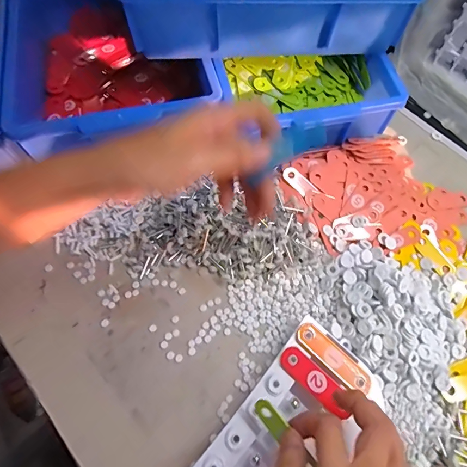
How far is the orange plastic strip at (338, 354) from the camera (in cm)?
35.5
